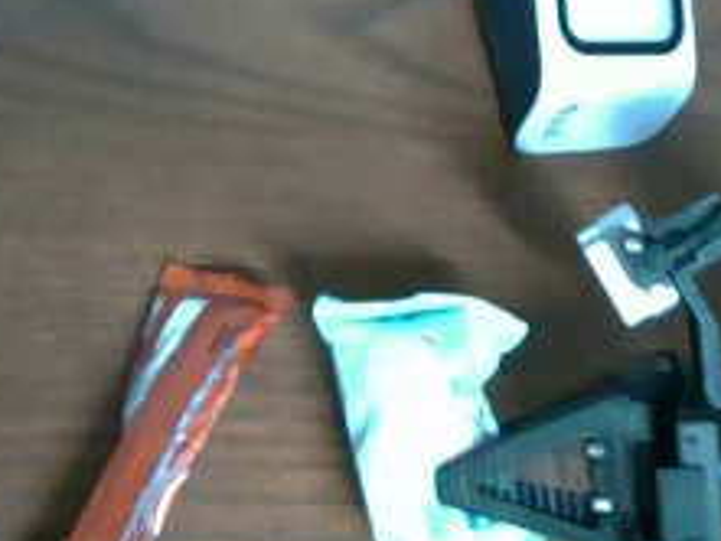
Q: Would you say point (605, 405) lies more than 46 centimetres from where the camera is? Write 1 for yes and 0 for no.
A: 0
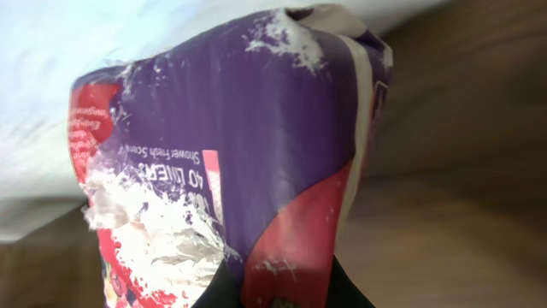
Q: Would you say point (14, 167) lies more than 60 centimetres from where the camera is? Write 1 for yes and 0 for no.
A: 0
